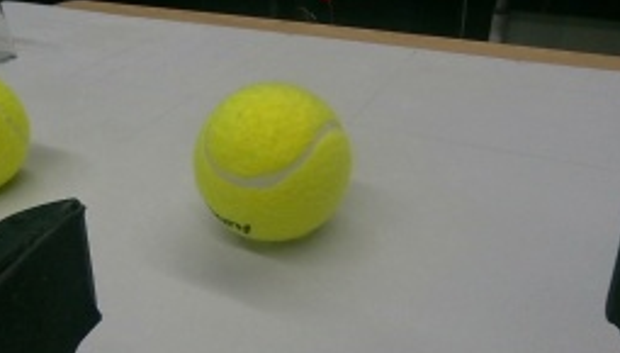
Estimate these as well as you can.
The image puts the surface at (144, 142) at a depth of 13 inches.
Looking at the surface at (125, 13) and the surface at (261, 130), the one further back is the surface at (125, 13).
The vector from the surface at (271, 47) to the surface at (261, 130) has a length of 11 inches.
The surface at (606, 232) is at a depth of 9 inches.
